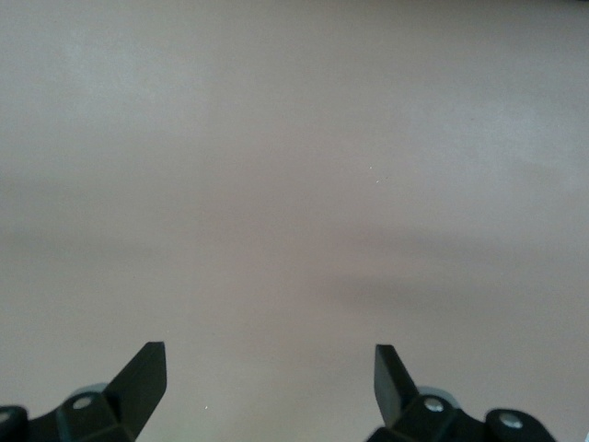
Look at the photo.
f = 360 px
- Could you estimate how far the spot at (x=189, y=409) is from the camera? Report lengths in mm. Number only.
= 609
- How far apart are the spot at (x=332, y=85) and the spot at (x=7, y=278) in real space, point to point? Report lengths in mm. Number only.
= 579
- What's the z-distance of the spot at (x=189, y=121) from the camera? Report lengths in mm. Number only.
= 511
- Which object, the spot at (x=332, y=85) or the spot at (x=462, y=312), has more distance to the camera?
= spot at (x=462, y=312)
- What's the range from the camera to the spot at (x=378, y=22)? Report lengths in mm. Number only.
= 491
